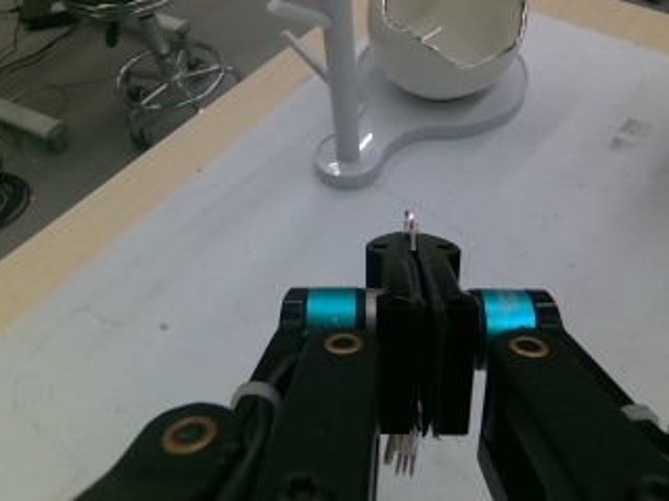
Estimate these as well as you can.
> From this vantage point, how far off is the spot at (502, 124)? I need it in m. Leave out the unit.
0.412
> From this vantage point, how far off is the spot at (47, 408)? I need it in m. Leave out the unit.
0.303
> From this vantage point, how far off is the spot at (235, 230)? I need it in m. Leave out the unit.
0.370
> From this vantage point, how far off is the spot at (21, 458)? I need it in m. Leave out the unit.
0.288
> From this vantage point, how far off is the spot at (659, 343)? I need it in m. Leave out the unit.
0.287
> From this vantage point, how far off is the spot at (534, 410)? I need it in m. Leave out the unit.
0.057
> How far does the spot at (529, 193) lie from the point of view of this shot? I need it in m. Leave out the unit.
0.365
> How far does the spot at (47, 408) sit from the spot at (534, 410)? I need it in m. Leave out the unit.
0.334
